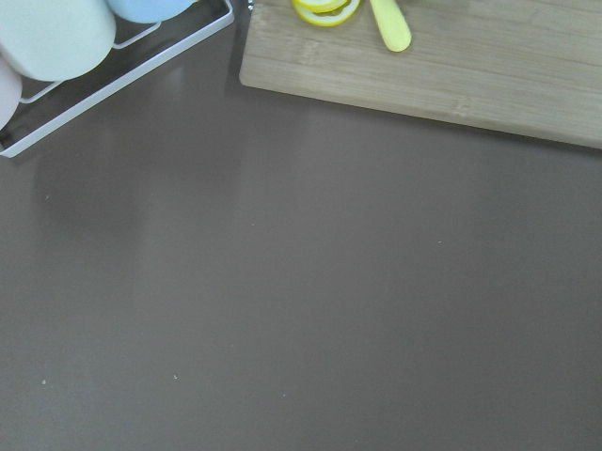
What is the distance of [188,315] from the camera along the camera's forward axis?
367 millimetres

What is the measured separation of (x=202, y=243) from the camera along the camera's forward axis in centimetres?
37.0

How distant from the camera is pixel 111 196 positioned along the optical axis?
37.1cm

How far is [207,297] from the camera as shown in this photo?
0.368 meters

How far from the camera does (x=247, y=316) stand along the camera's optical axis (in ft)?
1.206

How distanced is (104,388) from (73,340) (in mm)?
48

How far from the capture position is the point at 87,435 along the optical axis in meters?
0.362

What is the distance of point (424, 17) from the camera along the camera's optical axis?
0.366 meters

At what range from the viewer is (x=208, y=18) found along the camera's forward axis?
0.372 m

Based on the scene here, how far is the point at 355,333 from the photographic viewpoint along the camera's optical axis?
368 mm

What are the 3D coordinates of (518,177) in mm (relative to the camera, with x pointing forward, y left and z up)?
(375, -186, 44)

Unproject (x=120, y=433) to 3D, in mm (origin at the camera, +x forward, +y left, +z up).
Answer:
(362, 150, -171)

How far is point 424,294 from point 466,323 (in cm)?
4.3

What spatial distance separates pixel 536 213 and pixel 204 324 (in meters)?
0.297

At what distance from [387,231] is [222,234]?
0.140 meters

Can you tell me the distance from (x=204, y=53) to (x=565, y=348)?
1.305 ft

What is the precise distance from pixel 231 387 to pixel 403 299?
161 millimetres

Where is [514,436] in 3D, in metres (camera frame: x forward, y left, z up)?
(0.365, -0.179, -0.175)
